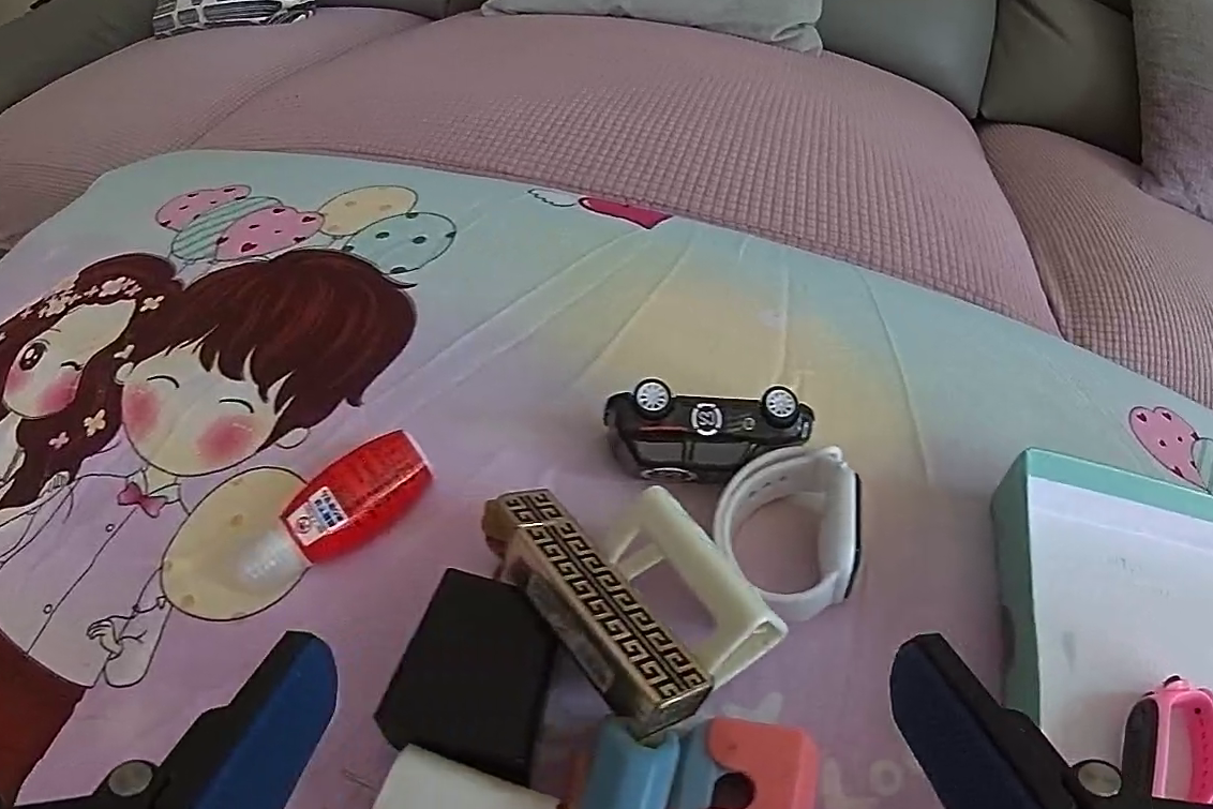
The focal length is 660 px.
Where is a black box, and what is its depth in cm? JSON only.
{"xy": [468, 674], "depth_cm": 16.2}
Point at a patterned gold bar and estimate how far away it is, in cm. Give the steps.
Pixel: (602, 610)
Edges: (558, 636), (624, 579)
Apparent size = √((624 - 558)² + (636 - 579)²) = 87 px
Actual size ≈ 2.3 cm
Distance from the camera = focal length · actual size / apparent size = 660 · 2.3 / 87 = 17.4 cm
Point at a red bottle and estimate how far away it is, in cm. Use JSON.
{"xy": [356, 497], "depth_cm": 20.3}
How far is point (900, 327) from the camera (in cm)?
30.1
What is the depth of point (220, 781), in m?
0.066
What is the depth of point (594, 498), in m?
0.227
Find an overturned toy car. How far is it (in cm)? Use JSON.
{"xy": [709, 428], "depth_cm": 21.7}
